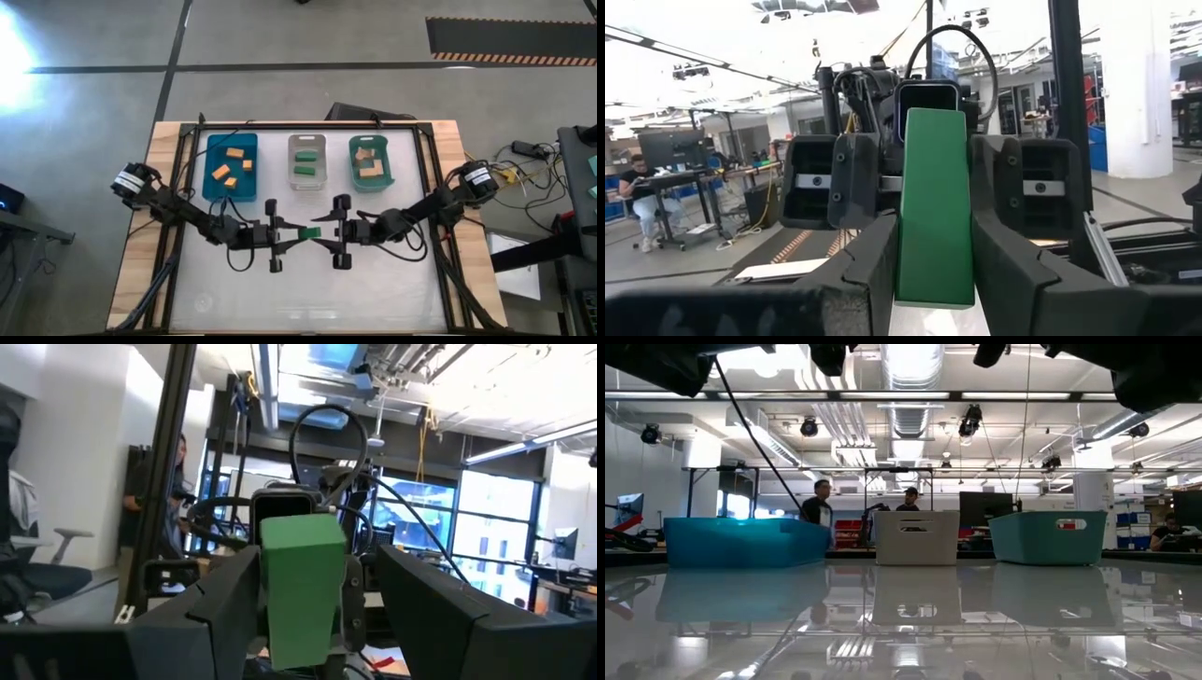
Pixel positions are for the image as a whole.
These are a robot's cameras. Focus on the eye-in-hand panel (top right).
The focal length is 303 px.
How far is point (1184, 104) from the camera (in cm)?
435.5
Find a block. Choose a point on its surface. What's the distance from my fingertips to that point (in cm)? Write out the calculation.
Where the fingertips would meet: pixel (934, 223), depth: about 11.0 cm
Block: pixel (933, 187), depth: about 10.7 cm
Forward = object depth - fingertip depth = 10.7 - 11.0 = -0.3 cm
Right of the fingertips: about 0.0 cm
Down from the fingertips: about -1.3 cm
Straight-line distance = sqrt(forward^2 + right^2 + down^2) = sqrt((-0.3)^2 + 0.0^2 + (-1.3)^2) = 1.3 cm
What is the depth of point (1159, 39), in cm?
339.8
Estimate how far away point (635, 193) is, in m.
3.940
